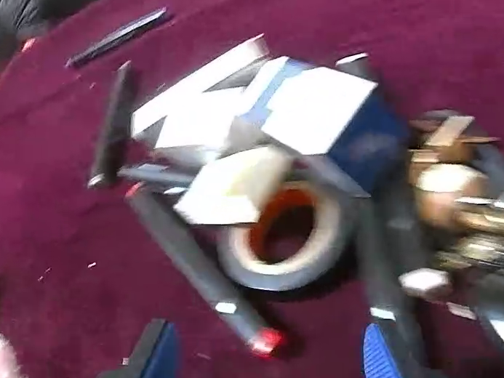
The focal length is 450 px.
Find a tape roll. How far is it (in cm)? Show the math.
Location: (240, 244)
Edges: (235, 281), (347, 197)
Apparent size = √((347 - 235)² + (281 - 197)²) = 140 px
Real size ≈ 6.0 cm
Distance from the camera = focal length · real size / apparent size = 450 · 6.0 / 140 = 19.3 cm
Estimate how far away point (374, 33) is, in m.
0.259
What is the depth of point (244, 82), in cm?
24.7
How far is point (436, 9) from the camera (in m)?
0.246
